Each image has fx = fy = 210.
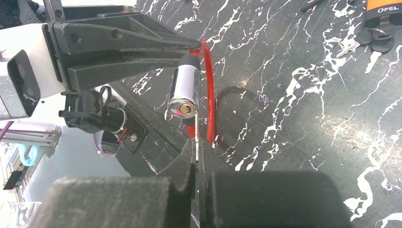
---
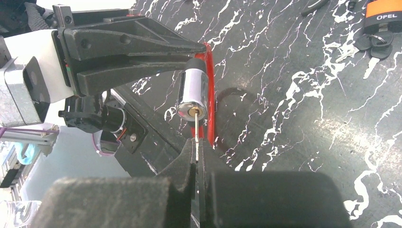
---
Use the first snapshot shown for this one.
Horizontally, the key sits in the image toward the right.
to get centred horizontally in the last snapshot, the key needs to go left.
